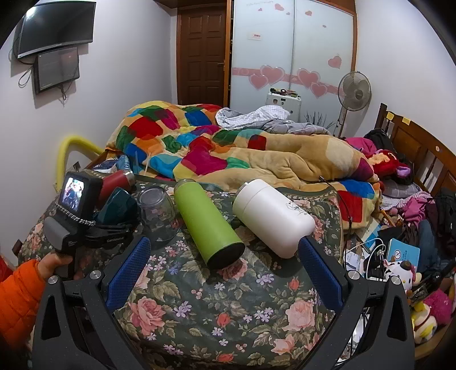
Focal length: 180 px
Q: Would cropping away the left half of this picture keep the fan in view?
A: yes
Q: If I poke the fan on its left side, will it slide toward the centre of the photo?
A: no
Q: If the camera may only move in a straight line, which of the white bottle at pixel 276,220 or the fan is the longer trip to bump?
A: the fan
